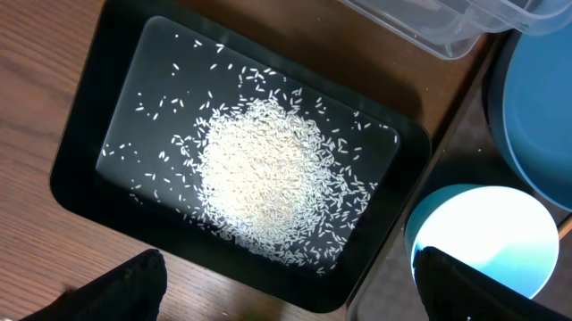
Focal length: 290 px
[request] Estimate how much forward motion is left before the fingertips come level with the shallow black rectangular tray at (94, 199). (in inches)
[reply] 5.8 in or so.
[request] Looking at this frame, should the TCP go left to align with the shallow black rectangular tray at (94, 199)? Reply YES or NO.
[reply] YES.
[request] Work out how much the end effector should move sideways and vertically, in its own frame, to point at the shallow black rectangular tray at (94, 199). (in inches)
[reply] The gripper should go 6.9 in to the left and 2.9 in down.
